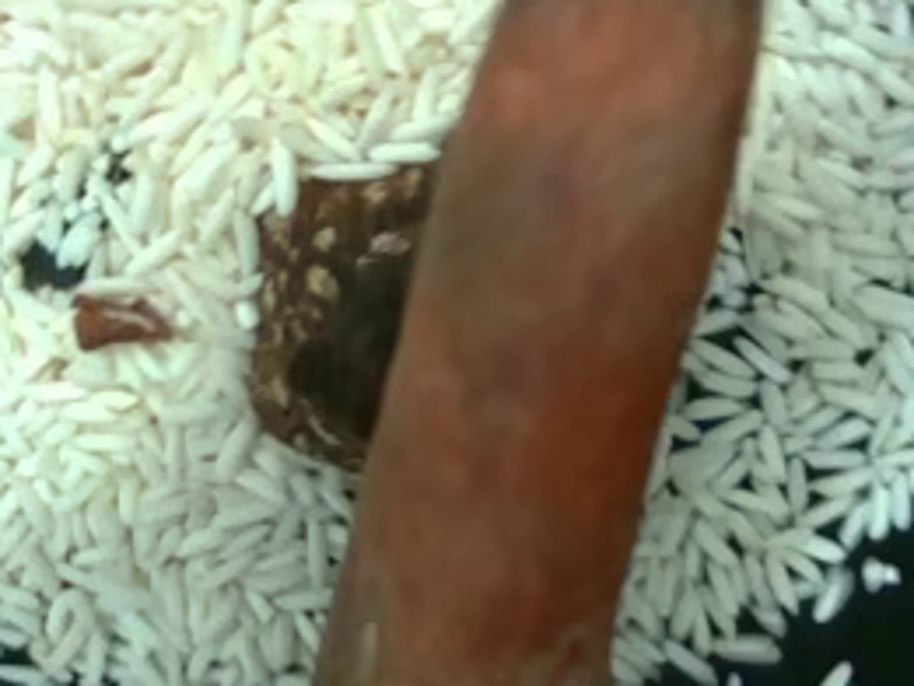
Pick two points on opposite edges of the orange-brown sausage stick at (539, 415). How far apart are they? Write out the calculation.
Real span ≈ 2.0 cm
Edges: (385, 386), (653, 438)
Apparent span = sqrt((653 - 385)^2 + (438 - 386)^2) = 273 px
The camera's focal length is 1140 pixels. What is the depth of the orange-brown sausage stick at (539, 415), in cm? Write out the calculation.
Depth = focal length * real span / apparent span = 1140 * 2.0 / 273 = 8.4 cm
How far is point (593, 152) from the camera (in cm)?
7.7
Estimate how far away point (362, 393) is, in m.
0.107
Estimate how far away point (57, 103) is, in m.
0.111
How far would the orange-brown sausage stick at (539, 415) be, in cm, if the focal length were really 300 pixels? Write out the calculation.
Depth = focal length * real span / apparent span = 300 * 2.0 / 273 = 2.2 cm
